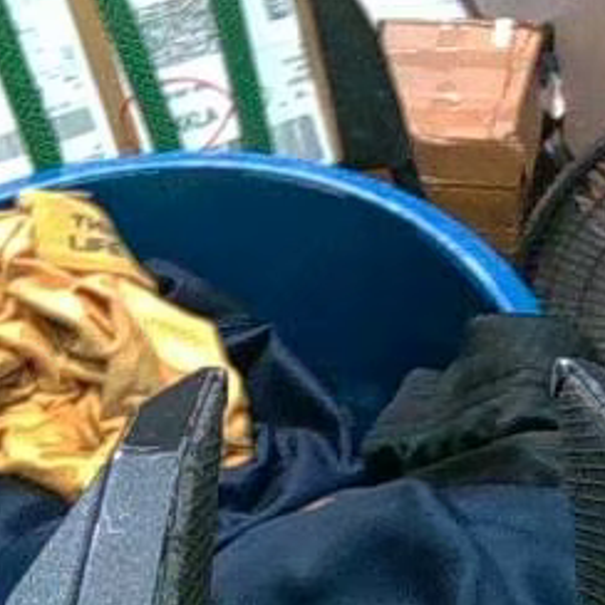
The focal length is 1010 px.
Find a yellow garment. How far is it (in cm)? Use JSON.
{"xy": [6, 353], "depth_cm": 37.1}
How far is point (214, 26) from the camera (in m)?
0.484
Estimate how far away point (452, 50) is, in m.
1.256
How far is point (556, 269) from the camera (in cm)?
63.0
